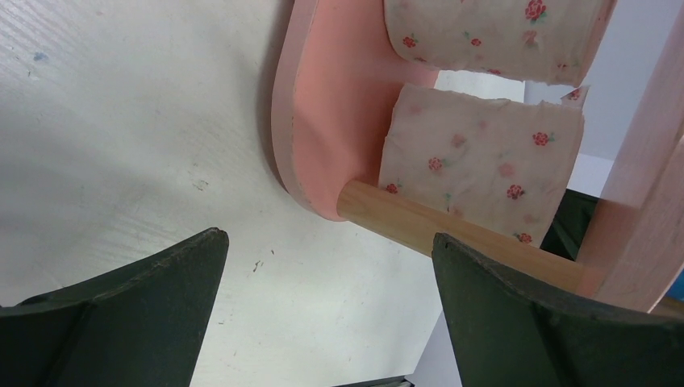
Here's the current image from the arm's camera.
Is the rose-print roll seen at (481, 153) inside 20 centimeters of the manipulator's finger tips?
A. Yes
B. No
A.
